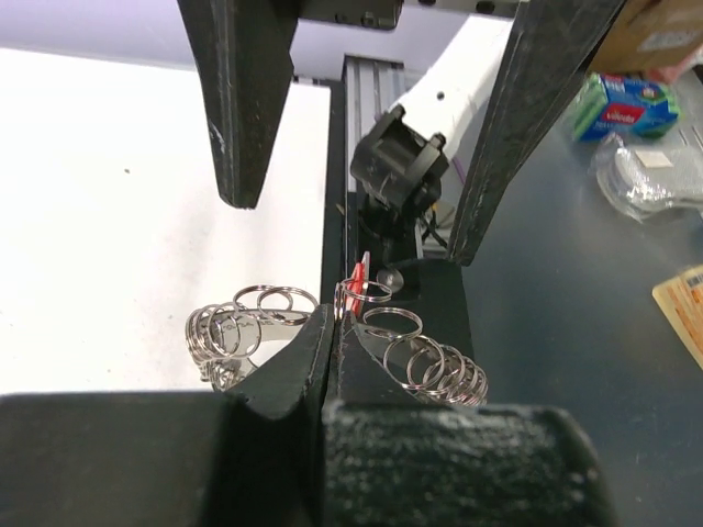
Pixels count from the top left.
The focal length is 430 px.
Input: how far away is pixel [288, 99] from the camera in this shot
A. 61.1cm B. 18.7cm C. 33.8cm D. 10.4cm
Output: A
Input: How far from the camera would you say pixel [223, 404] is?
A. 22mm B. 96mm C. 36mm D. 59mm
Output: C
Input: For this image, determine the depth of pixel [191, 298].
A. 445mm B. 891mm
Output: A
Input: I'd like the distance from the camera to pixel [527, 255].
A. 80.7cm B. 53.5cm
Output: B
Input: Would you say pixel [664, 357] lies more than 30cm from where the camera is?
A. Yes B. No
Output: A
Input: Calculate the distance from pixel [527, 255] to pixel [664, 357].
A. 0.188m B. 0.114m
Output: A
